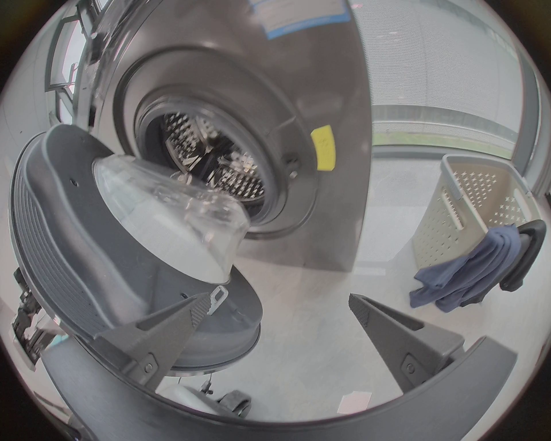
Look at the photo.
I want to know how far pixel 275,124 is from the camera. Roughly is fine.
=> About 15 cm
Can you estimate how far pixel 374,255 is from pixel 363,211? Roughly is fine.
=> About 38 cm
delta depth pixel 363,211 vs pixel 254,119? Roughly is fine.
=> About 7 cm
